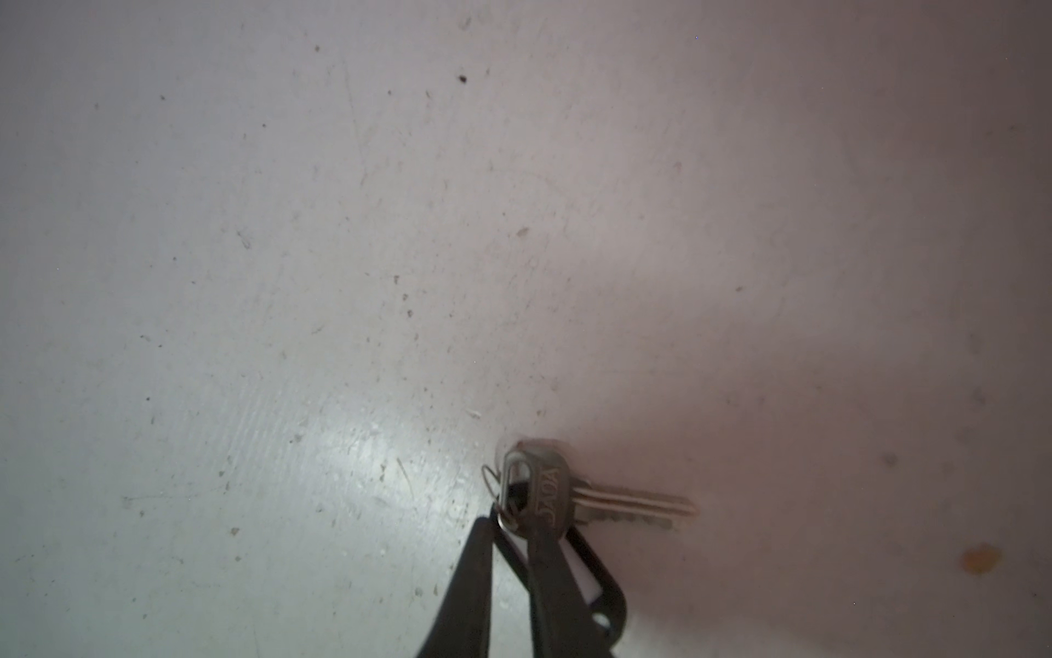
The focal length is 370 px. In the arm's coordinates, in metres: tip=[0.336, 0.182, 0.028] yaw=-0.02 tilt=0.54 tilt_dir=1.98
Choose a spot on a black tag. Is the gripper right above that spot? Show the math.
Black tag: pixel (595, 574)
Spot straight below the gripper: (509, 518)
Error right in the picture ≈ 0.023 m
Error up in the picture ≈ -0.015 m
Picture right, in the arm's axes = (cos(yaw), sin(yaw)) = (cos(-0.02), sin(-0.02)) = (1.000, -0.020)
Picture up, in the arm's axes = (-sin(yaw), cos(yaw)) = (0.020, 1.000)
Move = error right * picture right + error up * picture up = 0.023 * (1.000, -0.020) + (-0.015) * (0.020, 1.000) = (0.023, -0.015) m
Target = tip + move = (0.336, 0.182) + (0.023, -0.015) = (0.359, 0.167) m
Distance to move = sqrt(0.023^2 + (-0.015)^2) = 0.027 m
Lined up (within 0.02 m)? 0.027 >= 0.02, so no
